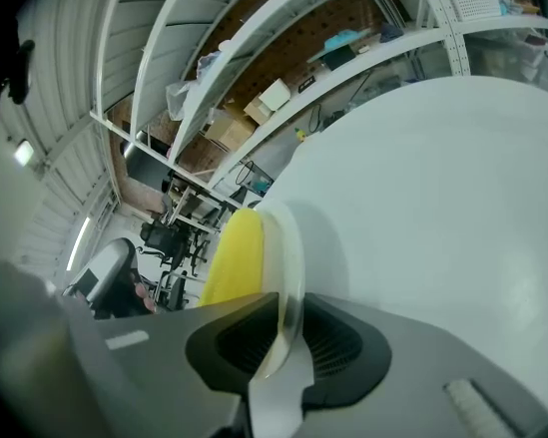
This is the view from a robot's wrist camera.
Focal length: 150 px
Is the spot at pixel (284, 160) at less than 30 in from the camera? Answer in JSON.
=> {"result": false}
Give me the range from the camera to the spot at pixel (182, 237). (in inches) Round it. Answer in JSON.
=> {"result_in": 89}
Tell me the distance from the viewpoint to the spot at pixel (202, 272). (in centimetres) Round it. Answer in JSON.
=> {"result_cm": 226}
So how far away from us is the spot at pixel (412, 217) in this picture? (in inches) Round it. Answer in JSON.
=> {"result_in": 3}
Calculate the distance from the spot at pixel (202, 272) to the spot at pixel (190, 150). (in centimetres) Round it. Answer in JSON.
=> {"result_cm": 181}
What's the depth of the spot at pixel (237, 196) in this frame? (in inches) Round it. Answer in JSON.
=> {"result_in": 85}
